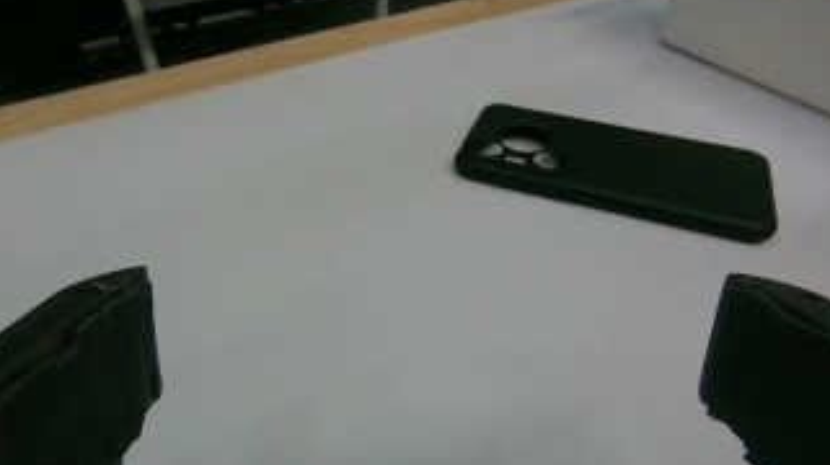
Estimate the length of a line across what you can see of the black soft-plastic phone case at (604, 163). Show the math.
Actual size ≈ 16.1 cm
Endpoints: (470, 133), (772, 202)
Size in pixels = sqrt((772 - 470)^2 + (202 - 133)^2) = 310 px
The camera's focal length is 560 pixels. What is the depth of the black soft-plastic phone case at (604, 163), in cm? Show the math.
Depth = focal length * actual size / size in pixels = 560 * 16.1 / 310 = 29.1 cm
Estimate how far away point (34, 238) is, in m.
0.28
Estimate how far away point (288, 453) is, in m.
0.20
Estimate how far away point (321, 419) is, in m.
0.21
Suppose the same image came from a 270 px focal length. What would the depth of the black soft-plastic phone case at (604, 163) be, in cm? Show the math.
Depth = focal length * actual size / size in pixels = 270 * 16.1 / 310 = 14.0 cm
